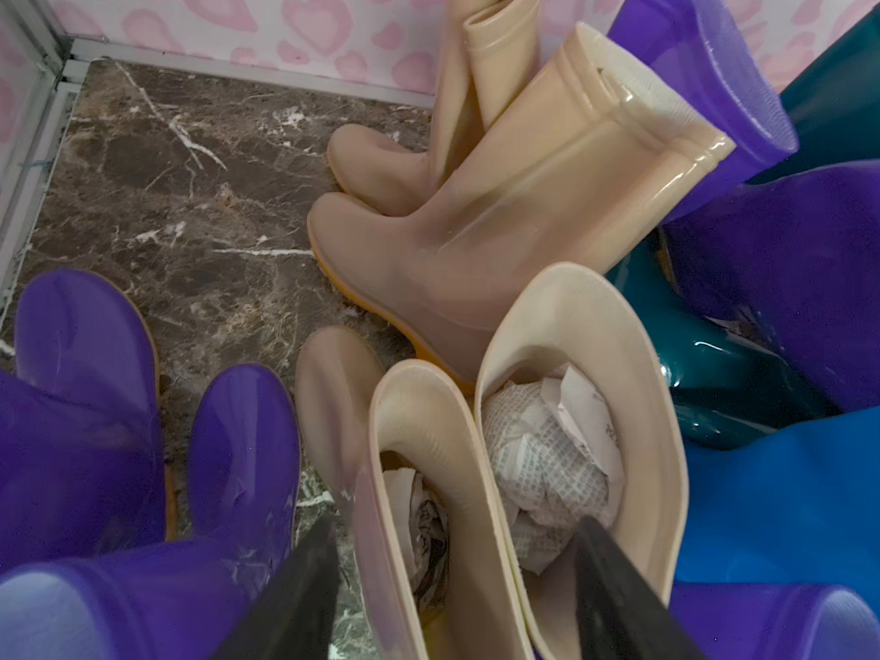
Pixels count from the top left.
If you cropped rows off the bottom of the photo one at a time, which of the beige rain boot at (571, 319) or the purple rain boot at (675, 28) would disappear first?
the beige rain boot
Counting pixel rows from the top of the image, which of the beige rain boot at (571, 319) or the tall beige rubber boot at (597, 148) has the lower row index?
the tall beige rubber boot
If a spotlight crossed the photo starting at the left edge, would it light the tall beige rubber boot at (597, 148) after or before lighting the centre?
after
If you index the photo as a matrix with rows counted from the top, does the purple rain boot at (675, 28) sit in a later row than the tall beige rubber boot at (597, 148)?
no
